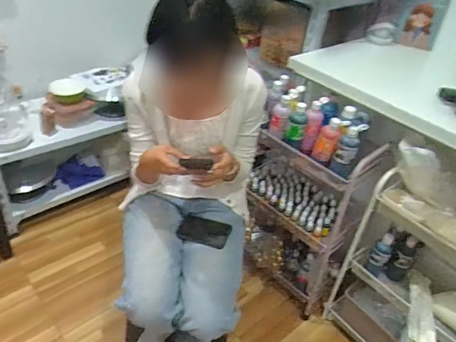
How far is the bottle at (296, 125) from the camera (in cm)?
131.9
